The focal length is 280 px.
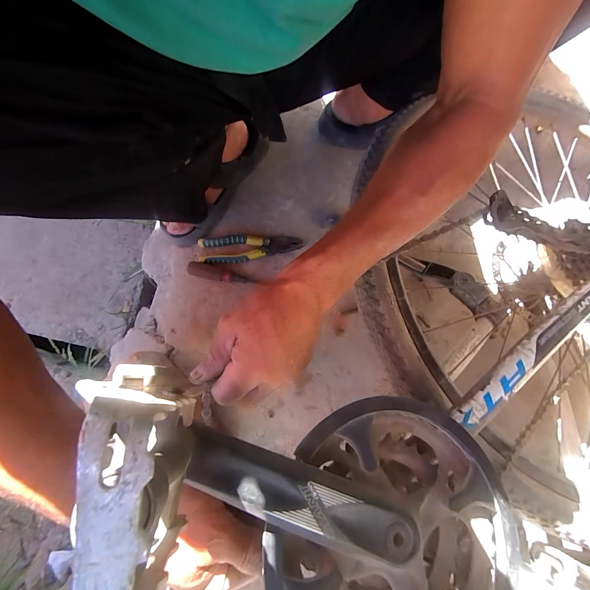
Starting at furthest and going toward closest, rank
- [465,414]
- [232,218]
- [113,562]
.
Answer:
[232,218] → [465,414] → [113,562]

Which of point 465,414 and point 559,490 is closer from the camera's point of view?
point 465,414

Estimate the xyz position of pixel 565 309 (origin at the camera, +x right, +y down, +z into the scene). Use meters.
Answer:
(0.283, 0.015, 0.293)

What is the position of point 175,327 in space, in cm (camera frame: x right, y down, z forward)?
(-21.9, 6.0, 51.4)

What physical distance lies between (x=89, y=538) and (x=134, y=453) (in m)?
0.021

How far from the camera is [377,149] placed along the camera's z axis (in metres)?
0.374

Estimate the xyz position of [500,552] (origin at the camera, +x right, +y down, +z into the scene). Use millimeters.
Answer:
(156, 195, 212)

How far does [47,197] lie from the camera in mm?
242

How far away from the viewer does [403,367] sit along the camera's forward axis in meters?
0.290

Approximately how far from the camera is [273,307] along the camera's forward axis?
0.228 metres

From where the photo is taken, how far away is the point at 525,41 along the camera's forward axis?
198 millimetres

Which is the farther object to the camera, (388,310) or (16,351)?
(388,310)

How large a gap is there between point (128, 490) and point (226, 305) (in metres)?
0.456

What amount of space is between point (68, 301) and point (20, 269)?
136 mm

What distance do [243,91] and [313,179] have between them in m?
0.258

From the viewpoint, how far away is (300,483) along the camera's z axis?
18.2cm

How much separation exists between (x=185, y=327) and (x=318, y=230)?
30.8 cm

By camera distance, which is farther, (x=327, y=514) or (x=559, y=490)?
(x=559, y=490)

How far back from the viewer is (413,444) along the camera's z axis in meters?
0.241

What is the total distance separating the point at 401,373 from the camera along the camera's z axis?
0.291 m

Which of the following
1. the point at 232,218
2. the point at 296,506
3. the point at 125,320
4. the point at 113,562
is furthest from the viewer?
the point at 125,320

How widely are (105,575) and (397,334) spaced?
0.904 feet

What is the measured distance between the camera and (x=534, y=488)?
281mm
